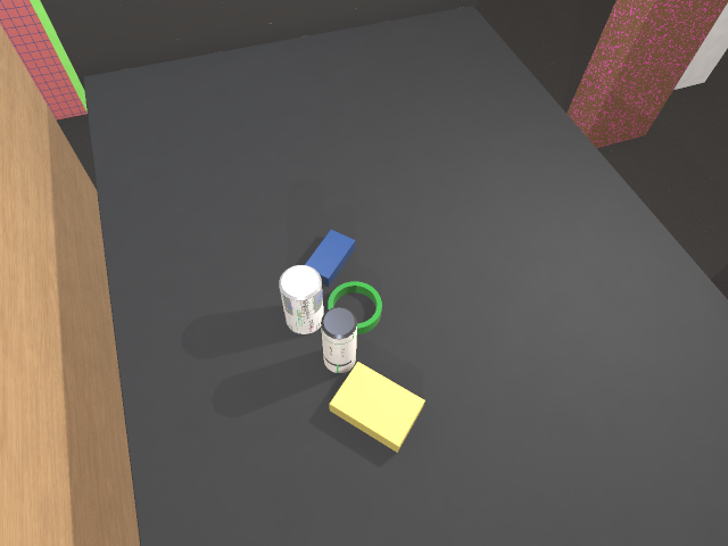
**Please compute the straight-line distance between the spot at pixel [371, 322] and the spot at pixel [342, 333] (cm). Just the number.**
14.2

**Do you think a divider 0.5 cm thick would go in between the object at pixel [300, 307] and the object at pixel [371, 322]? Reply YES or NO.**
YES

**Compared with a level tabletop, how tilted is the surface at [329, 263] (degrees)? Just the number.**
1

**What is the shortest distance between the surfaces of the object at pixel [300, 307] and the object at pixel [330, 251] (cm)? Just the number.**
4.3

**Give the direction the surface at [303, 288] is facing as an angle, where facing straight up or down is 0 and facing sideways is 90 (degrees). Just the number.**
0

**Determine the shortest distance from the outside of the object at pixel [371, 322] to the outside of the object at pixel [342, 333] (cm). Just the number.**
2.2

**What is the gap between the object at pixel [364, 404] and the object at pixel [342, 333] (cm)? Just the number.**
0.7

